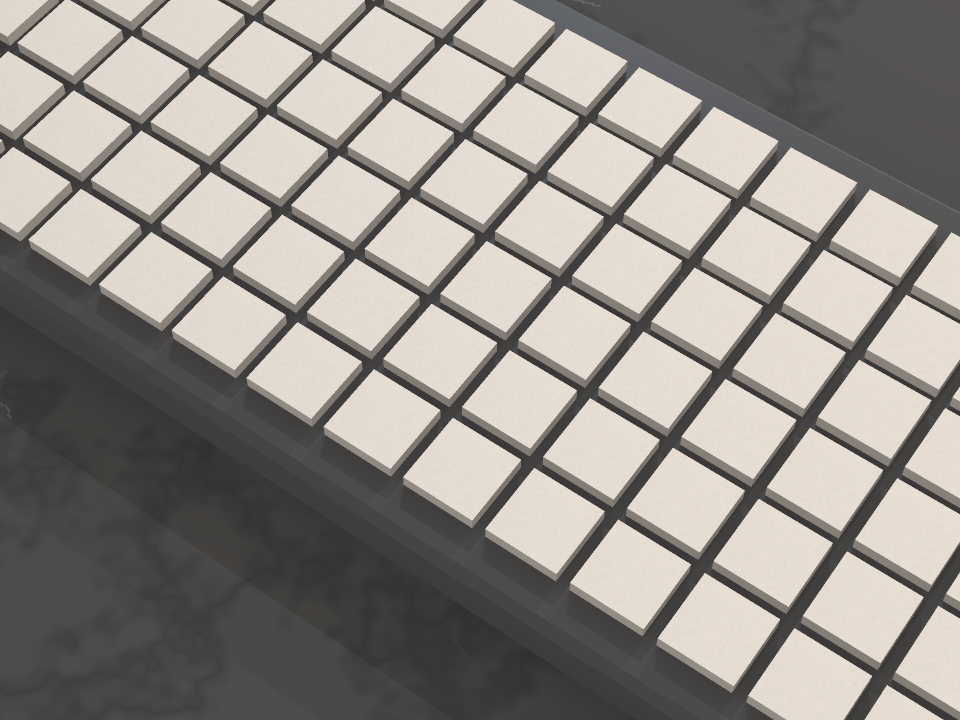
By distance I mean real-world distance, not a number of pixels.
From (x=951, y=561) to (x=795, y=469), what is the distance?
33 mm

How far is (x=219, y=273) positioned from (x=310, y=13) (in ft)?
0.229

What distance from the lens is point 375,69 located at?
42.9cm

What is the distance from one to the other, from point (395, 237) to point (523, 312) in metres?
0.032

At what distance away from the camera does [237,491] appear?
392 millimetres

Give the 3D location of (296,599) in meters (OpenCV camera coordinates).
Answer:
(-0.035, 0.046, 0.379)

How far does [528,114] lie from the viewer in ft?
1.385

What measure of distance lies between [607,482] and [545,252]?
2.14 inches

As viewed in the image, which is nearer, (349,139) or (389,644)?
(389,644)

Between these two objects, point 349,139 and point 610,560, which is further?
point 349,139

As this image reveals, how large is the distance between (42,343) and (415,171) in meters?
0.085

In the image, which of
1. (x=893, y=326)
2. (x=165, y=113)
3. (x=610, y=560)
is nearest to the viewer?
(x=610, y=560)

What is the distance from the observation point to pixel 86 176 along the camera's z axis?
41.6 centimetres

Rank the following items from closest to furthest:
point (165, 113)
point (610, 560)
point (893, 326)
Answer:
1. point (610, 560)
2. point (893, 326)
3. point (165, 113)

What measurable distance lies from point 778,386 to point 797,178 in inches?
2.03

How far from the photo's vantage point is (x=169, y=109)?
16.63 inches

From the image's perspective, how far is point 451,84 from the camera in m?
0.426

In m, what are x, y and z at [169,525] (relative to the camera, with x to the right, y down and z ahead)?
(-0.061, 0.032, 0.388)

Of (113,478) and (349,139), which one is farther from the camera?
(349,139)

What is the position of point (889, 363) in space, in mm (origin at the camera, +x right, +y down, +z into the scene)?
(80, 1, 389)

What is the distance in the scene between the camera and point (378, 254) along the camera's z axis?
15.83 inches

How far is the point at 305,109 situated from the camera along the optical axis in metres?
0.423

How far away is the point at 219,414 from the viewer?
386mm
